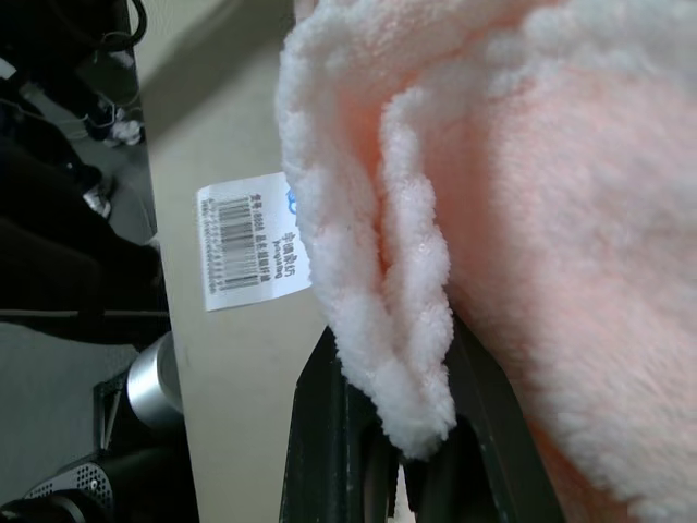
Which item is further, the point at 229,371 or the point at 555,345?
the point at 229,371

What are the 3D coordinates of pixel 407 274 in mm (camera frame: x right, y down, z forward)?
(9, 2, 63)

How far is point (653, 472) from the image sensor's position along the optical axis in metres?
0.062

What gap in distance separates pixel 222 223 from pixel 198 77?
0.118m

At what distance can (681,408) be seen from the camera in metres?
0.063

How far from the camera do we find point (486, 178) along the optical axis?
3.06 inches

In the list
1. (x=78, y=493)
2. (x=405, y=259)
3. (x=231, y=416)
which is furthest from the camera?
(x=78, y=493)

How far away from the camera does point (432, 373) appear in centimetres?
6.1

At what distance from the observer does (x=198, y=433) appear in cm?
17.6

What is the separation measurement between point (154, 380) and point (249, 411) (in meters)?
0.198

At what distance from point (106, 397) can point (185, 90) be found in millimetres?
254

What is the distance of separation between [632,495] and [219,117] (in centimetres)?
24.8

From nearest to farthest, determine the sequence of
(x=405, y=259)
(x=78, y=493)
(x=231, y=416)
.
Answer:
(x=405, y=259) < (x=231, y=416) < (x=78, y=493)

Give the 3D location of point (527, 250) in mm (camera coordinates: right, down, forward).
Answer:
(32, -2, 75)

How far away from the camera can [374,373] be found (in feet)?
0.198

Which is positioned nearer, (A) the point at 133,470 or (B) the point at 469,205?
(B) the point at 469,205

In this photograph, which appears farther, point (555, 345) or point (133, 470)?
point (133, 470)

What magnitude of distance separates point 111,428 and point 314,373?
1.086 ft

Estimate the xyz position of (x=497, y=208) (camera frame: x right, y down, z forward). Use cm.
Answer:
(2.7, -0.9, 7.7)

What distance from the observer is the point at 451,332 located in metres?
0.064

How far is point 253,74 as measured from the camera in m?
0.249

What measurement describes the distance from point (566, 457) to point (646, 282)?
30 mm

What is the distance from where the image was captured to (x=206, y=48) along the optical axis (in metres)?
0.280
